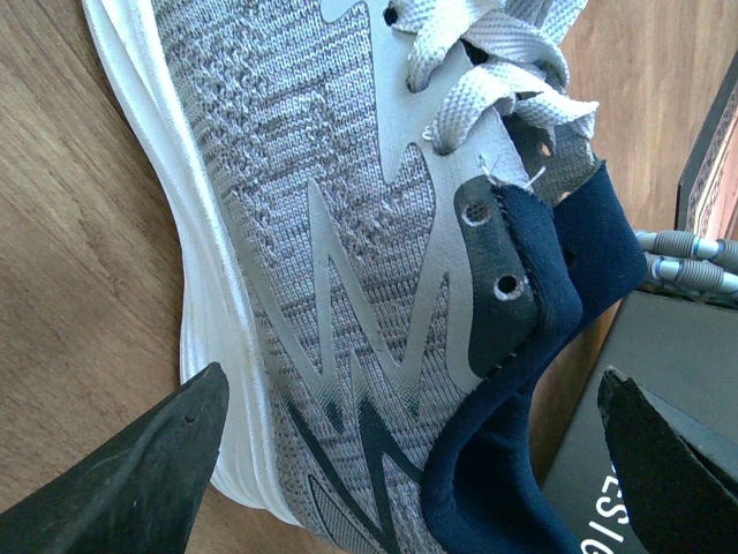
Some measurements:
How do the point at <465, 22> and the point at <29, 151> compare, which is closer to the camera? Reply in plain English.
That's the point at <465, 22>.
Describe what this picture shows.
A grey knit sneaker with a white sole, grey laces and a navy lining lies on its side on a brown wood-grain surface, with two dark gripper fingers around it and a dark grey object with white lettering at the lower right.
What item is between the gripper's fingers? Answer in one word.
Shoe
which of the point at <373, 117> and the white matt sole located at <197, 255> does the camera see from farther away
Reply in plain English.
Farther: the white matt sole located at <197, 255>
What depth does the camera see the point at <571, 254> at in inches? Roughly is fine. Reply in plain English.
The depth is 5 inches.
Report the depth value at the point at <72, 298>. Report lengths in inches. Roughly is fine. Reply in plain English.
5 inches or so.
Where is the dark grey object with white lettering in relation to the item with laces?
Next to it, on the right
